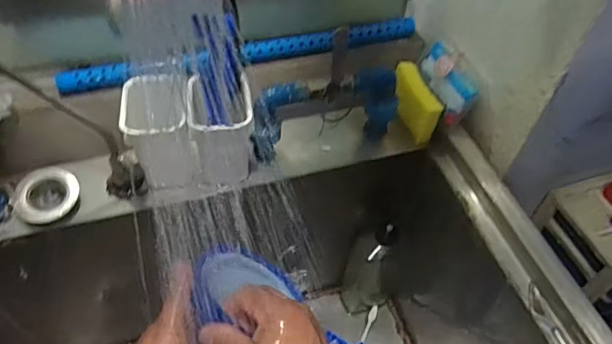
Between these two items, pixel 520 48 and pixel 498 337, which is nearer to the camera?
pixel 520 48

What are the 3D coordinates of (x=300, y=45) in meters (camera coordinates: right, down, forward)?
(-0.008, -0.180, 0.687)

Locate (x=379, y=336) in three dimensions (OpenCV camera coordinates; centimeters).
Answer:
(14.0, 31.4, 92.3)

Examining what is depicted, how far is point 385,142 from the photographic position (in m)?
0.72

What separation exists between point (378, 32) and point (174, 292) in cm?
48.7

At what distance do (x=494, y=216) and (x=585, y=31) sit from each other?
0.24m

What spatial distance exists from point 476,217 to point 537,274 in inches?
3.79

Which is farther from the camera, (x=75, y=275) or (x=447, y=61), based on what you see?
(x=75, y=275)

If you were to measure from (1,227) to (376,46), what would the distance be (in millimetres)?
557

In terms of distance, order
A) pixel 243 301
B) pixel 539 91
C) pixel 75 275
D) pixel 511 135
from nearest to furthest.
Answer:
pixel 243 301 → pixel 539 91 → pixel 511 135 → pixel 75 275

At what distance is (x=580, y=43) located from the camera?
492 mm

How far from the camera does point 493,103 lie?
0.64 metres

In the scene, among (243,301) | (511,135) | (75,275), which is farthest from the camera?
(75,275)

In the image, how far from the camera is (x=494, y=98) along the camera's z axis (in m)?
0.64

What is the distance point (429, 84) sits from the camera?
0.70 meters

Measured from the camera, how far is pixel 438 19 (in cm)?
75.3

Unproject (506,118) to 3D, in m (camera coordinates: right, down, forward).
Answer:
(0.257, -0.068, 0.625)

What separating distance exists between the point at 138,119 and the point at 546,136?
50.1cm

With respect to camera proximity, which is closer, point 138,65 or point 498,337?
point 138,65

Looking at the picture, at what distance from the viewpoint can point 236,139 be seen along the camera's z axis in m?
0.61

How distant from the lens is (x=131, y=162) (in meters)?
0.59

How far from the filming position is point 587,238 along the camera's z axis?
2.270 feet

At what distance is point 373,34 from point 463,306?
0.61 m
